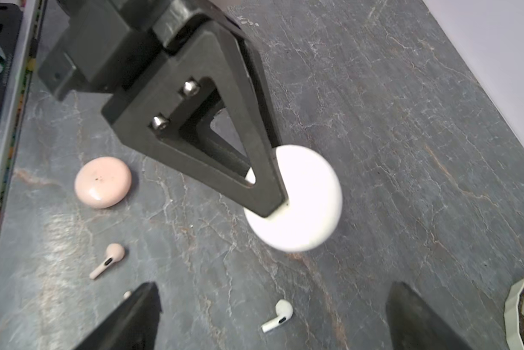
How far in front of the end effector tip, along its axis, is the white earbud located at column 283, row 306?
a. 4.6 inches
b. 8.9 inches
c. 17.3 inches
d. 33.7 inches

a. 4.6 inches

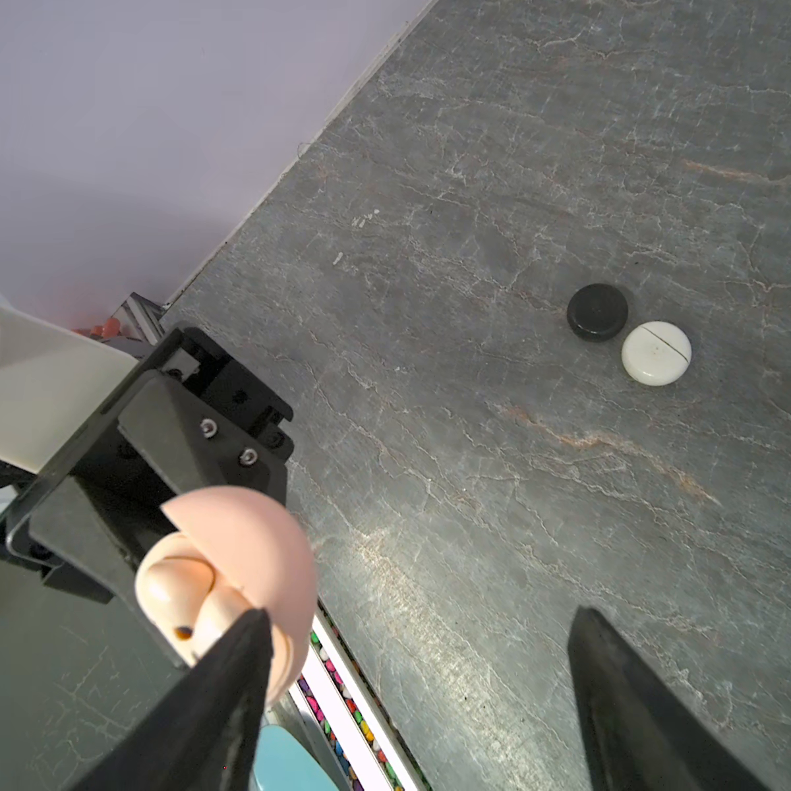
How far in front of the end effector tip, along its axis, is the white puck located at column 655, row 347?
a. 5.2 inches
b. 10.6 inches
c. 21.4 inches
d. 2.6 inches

b. 10.6 inches

